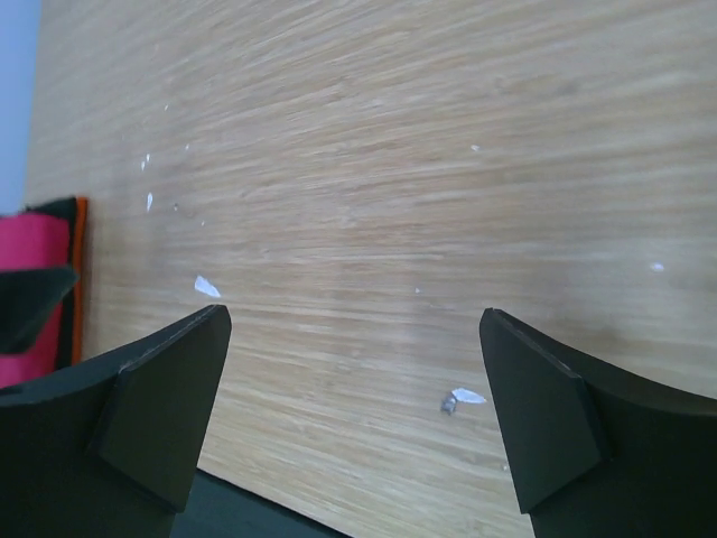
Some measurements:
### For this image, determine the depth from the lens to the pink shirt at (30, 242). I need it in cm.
Roughly 45.2 cm.

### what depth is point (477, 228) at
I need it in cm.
Estimated at 22.7 cm.

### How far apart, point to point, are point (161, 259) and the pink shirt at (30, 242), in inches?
About 6.8 in apart.

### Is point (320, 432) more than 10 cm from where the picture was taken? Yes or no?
yes

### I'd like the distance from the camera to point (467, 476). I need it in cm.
About 22.0 cm from the camera.

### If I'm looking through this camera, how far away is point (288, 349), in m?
Roughly 0.299 m from the viewpoint.

